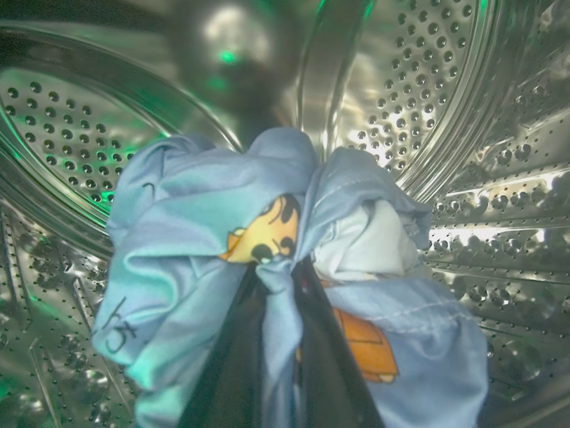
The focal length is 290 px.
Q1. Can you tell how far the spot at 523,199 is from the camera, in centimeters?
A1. 21.5

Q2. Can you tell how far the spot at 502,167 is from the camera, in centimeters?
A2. 23.1

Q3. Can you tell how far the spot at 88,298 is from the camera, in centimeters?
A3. 24.3

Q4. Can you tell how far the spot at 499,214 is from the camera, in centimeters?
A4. 23.0

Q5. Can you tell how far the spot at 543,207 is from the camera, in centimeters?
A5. 20.3

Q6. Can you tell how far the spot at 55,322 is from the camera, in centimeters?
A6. 21.8

